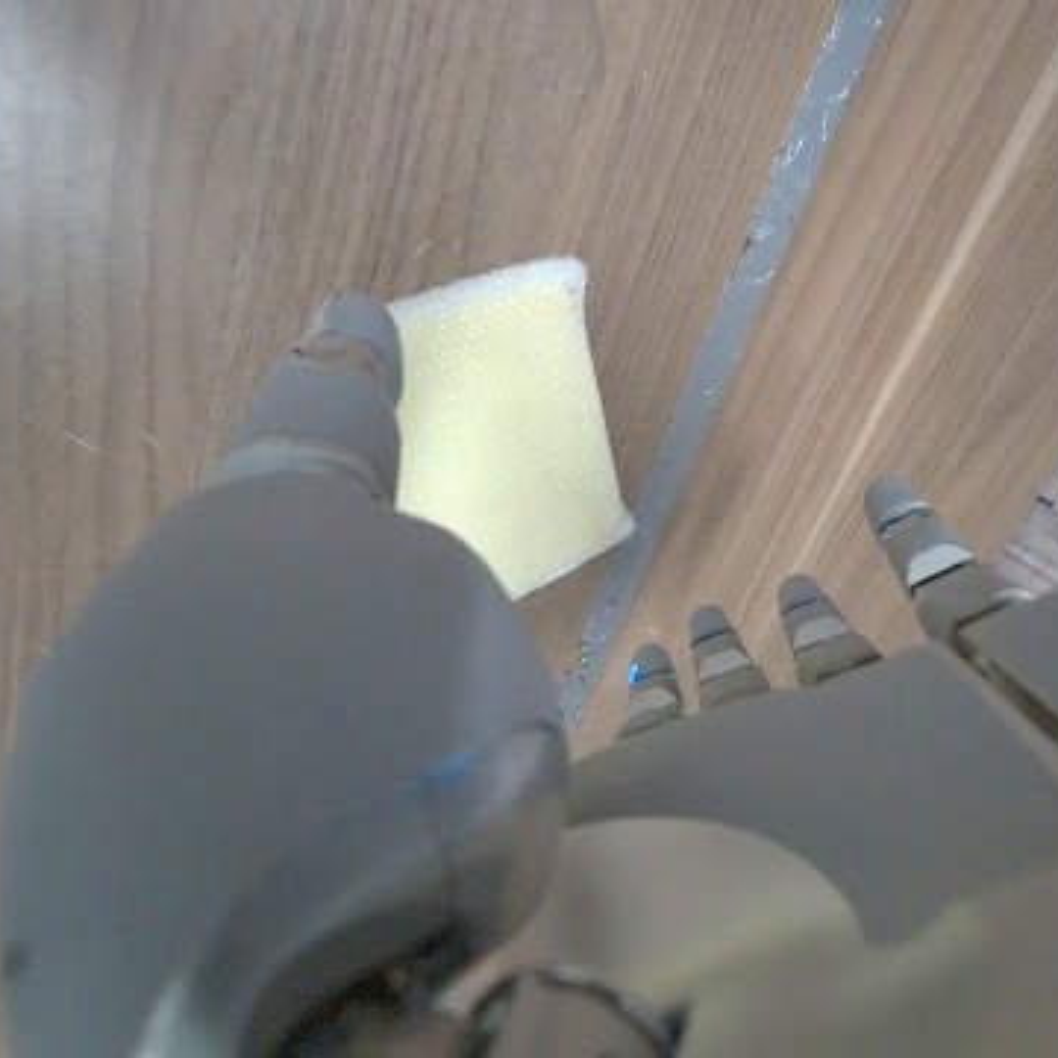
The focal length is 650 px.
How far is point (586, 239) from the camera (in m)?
0.204
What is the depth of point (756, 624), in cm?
33.3
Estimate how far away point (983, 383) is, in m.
0.321
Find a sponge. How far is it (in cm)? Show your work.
Pixel: (504, 418)
Opposite edges: (472, 278), (528, 593)
Size in the image = √((528 - 472)² + (593 - 278)²) = 320 px
Physical size ≈ 10.0 cm
Distance from the camera = focal length × physical size / size in the image = 650 × 10.0 / 320 = 20.3 cm
